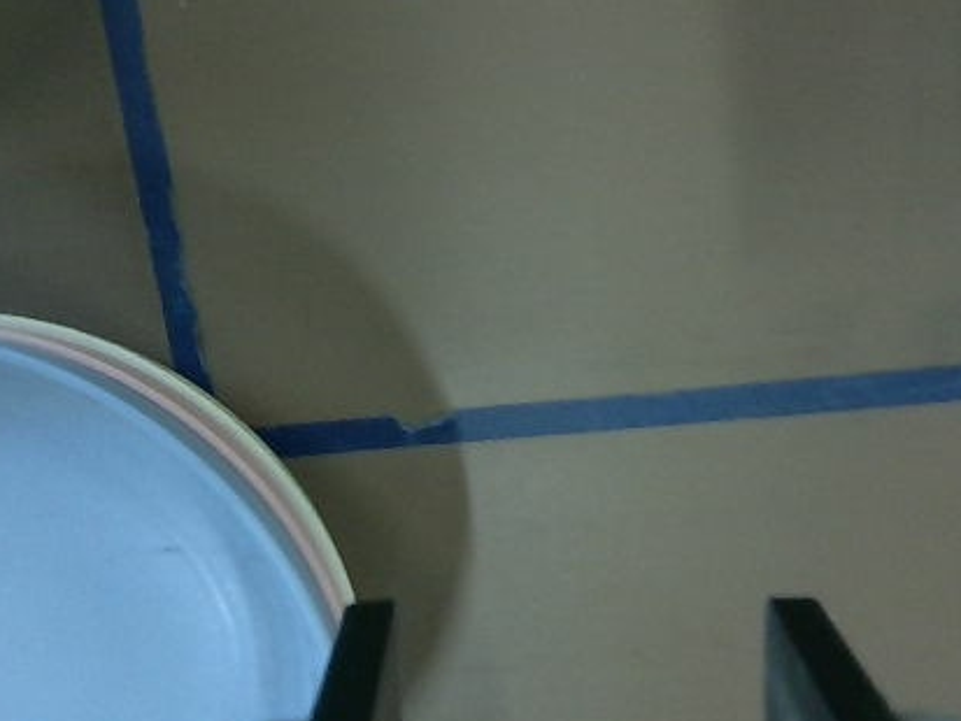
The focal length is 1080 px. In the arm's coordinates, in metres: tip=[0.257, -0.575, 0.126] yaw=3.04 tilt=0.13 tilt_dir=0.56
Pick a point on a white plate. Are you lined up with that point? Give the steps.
White plate: at (17, 596)
Going straight down, the gripper lands at: (600, 403)
Offset right in the image ≈ -0.165 m
Offset up in the image ≈ -0.056 m
Image right, in the arm's axes = (cos(yaw), sin(yaw)) = (cos(3.04), sin(3.04)) = (-0.995, 0.101)
Image up, in the arm's axes = (-sin(yaw), cos(yaw)) = (-0.101, -0.995)
Move = offset right × image right + offset up × image up = -0.165 × (-0.995, 0.101) + (-0.056) × (-0.101, -0.995) = (0.170, 0.039) m
Goal = tip + move = (0.257, -0.575) + (0.170, 0.039) = (0.427, -0.536) m
Distance to move = √(0.170² + 0.039²) = 0.174 m
Lined up (within 0.02 m)? 0.174 ≥ 0.02, so no
